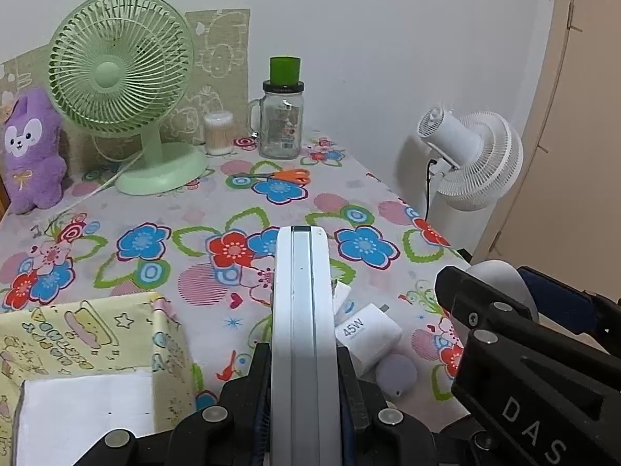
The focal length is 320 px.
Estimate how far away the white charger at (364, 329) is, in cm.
29.5
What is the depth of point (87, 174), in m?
0.525
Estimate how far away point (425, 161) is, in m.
0.915
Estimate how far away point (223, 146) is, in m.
0.572
